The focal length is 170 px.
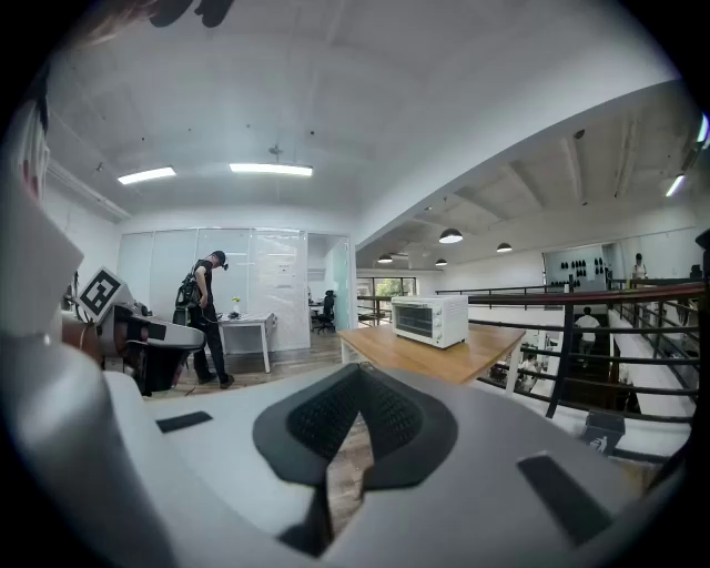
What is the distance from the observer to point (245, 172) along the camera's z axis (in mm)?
2683

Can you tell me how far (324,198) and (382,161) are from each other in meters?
1.511

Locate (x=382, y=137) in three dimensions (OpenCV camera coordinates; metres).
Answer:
(0.387, -2.505, 2.363)

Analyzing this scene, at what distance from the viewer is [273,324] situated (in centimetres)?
296.7

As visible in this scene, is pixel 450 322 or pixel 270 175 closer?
pixel 450 322

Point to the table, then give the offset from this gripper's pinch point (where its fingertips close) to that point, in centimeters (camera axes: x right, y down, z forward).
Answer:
[433, 354], offset (37.4, 31.4, 65.4)

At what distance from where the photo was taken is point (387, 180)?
2.503 metres

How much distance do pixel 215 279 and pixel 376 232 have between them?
318.8 centimetres

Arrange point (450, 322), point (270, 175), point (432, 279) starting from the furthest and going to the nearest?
point (432, 279)
point (270, 175)
point (450, 322)

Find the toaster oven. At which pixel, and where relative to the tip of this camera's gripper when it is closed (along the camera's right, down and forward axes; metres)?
[428, 320], offset (0.378, 0.156, 0.745)

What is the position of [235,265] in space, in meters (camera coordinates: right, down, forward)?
(-2.376, -0.297, 2.773)

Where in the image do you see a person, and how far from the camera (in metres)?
(205, 316), 1.520 metres

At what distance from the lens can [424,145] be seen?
169.8cm

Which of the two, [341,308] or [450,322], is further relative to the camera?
[341,308]

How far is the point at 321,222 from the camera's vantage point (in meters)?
3.469

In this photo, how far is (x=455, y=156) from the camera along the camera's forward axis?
1.329 m

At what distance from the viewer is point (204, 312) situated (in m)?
1.517

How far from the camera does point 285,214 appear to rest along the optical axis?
10.460ft

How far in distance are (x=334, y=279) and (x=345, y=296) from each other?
2.486ft

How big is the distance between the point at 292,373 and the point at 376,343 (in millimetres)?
1713
